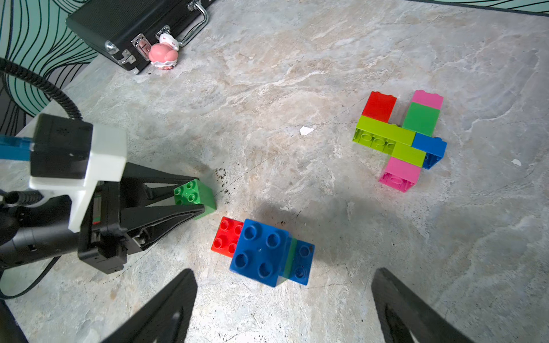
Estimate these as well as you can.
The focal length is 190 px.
the red brick seen at (226, 235)/the small white scrap seen at (307, 129) closer to jaws	The red brick.
